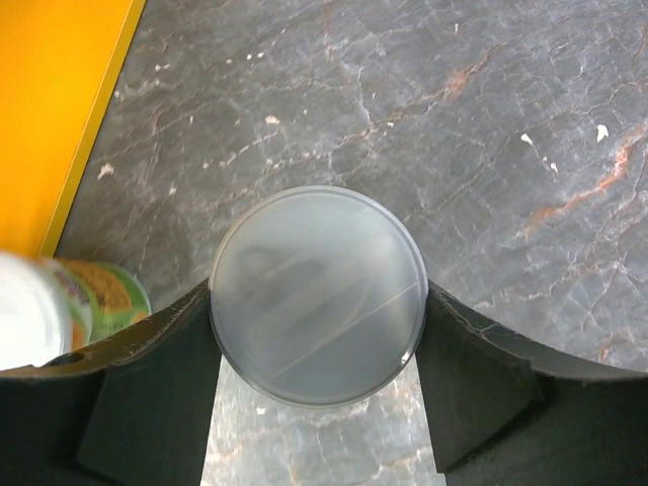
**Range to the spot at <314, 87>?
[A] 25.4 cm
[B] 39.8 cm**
[A]

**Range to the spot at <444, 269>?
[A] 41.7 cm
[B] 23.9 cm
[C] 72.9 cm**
[B]

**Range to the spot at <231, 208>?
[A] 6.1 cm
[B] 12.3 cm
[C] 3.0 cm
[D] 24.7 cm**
[D]

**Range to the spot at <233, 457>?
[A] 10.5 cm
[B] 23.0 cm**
[B]

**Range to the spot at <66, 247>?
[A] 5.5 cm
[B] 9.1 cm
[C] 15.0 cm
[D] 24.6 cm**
[D]

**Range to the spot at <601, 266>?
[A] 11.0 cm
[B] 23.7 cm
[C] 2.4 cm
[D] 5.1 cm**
[B]

